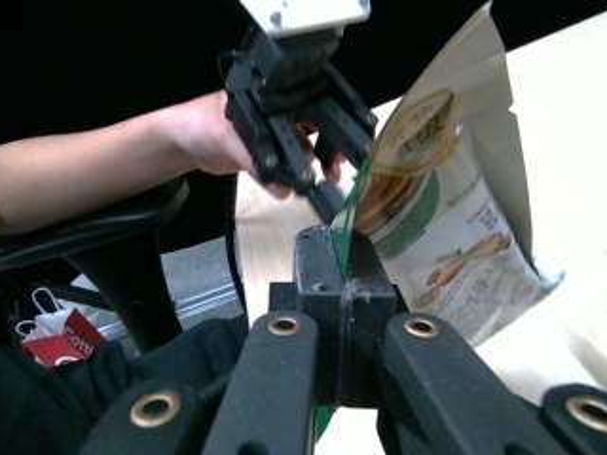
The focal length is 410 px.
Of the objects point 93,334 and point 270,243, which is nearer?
point 270,243

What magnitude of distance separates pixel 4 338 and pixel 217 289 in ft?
1.949

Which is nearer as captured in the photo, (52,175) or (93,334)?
(52,175)

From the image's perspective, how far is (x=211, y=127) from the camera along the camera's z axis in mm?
303

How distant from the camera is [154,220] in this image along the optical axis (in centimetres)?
38.6

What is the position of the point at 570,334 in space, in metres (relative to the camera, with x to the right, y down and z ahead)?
(0.144, 0.058, 0.227)

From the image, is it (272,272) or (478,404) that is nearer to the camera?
(478,404)

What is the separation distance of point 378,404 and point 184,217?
1225 millimetres

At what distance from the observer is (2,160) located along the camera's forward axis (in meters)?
0.361

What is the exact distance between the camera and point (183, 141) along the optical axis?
0.328m

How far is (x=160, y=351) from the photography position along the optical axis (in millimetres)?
366

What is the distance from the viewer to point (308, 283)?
82 mm

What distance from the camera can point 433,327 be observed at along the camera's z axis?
7.0cm

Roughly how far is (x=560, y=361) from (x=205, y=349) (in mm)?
260

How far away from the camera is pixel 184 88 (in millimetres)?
984

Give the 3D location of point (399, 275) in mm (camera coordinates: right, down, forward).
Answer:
(33, 17, 145)

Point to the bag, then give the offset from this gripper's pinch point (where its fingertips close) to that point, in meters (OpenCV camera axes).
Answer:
(444, 228), offset (0.044, -0.006, 0.030)

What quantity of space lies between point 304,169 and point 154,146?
174mm
